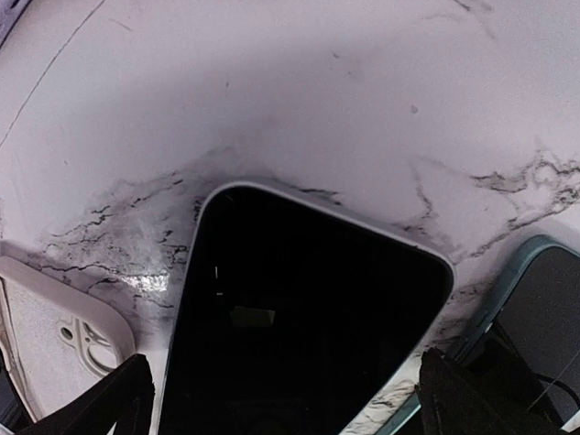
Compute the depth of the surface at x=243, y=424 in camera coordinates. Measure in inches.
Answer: approximately 4.3 inches
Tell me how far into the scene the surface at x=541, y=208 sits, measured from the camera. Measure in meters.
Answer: approximately 0.081 meters
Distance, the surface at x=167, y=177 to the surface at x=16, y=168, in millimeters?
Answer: approximately 63 millimeters
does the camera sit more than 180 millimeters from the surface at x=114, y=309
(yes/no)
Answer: no
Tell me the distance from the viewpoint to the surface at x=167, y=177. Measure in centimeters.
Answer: approximately 8.1 centimeters
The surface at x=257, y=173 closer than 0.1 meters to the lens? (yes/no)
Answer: yes
